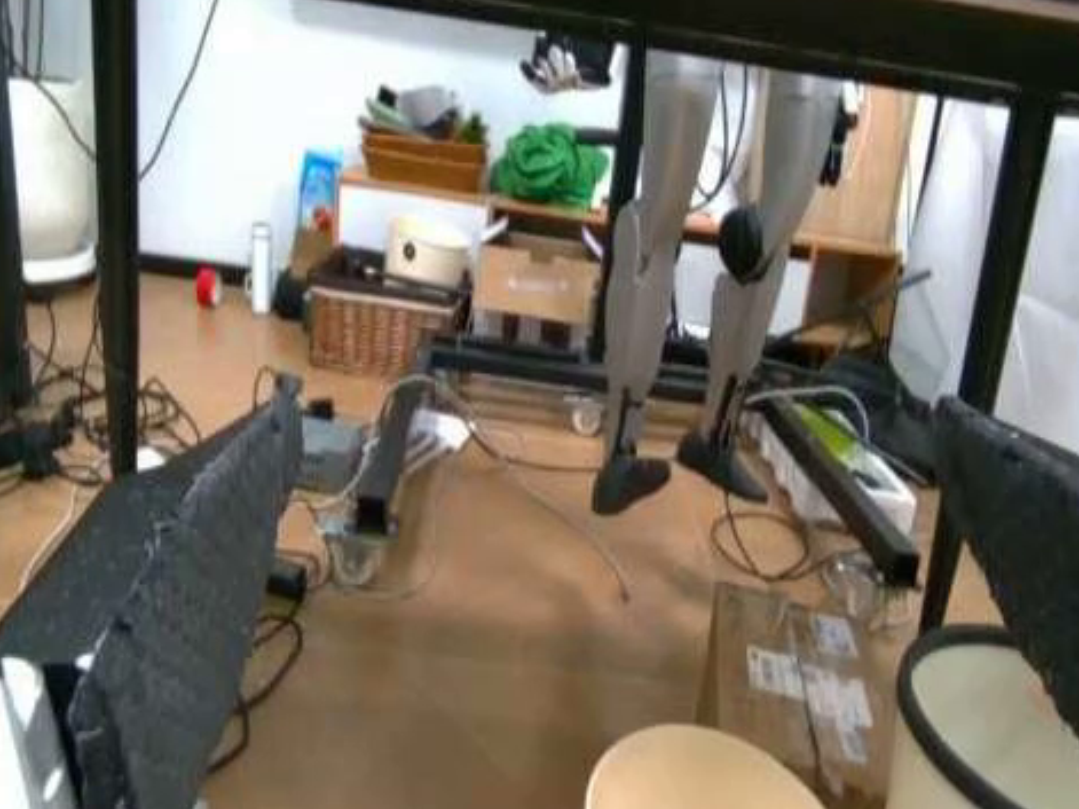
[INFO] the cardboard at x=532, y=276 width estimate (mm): 326
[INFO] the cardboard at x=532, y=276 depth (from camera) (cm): 210.5
